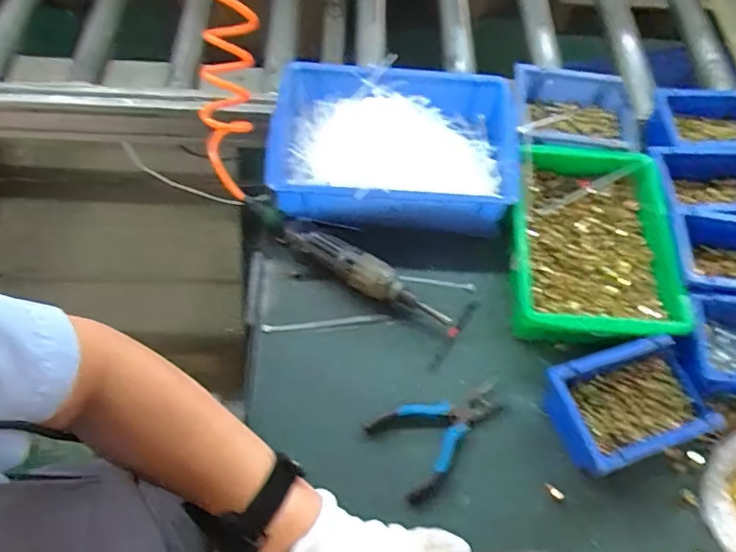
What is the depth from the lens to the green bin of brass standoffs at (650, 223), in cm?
65.9
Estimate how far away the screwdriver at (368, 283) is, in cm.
64.7
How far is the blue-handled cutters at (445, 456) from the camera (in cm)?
57.6
